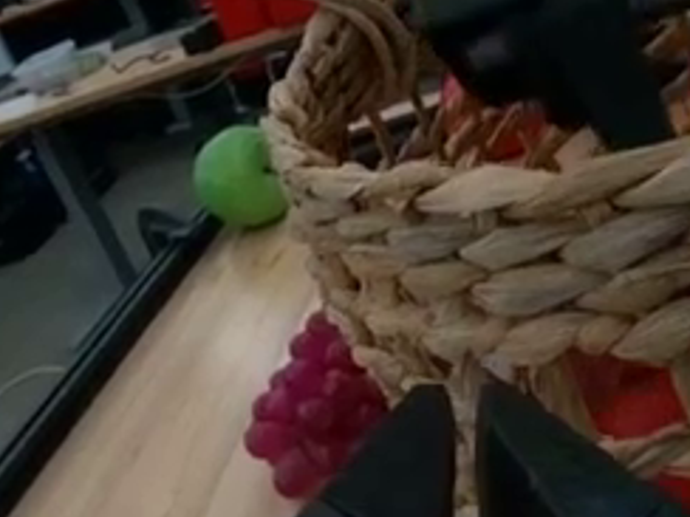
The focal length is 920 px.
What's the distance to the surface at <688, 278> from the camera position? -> 12.7 cm
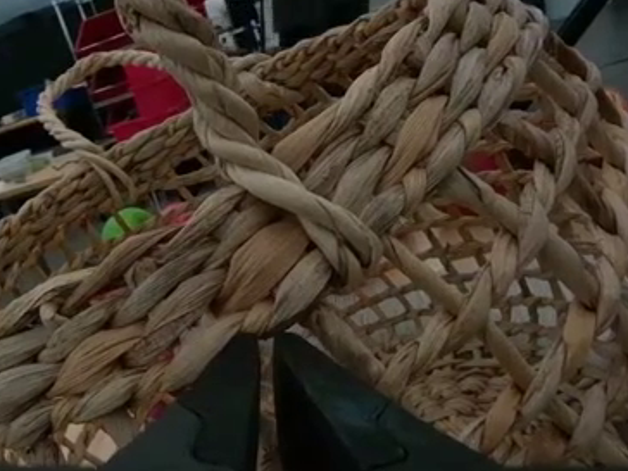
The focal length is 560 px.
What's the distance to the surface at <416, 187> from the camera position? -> 12.1 cm
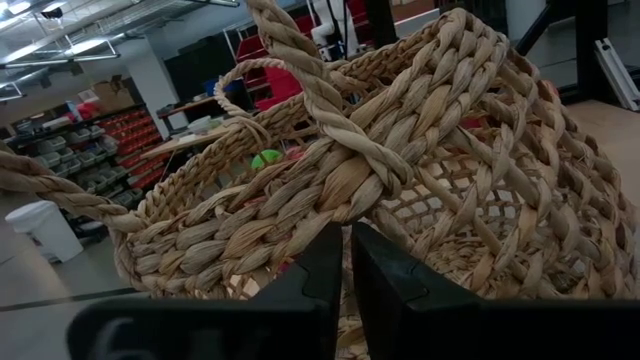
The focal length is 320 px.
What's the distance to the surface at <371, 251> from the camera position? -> 8.3 cm
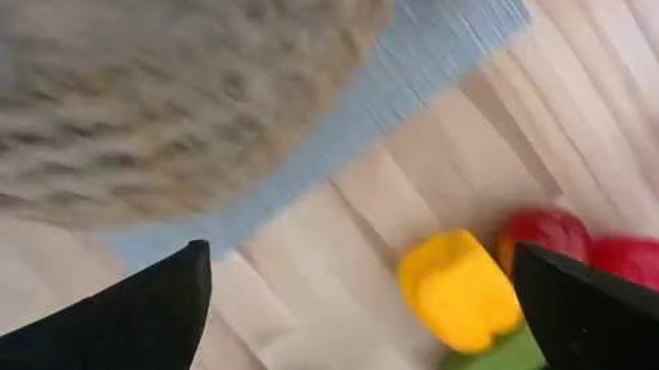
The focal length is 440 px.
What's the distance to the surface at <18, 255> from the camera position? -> 33.1 cm
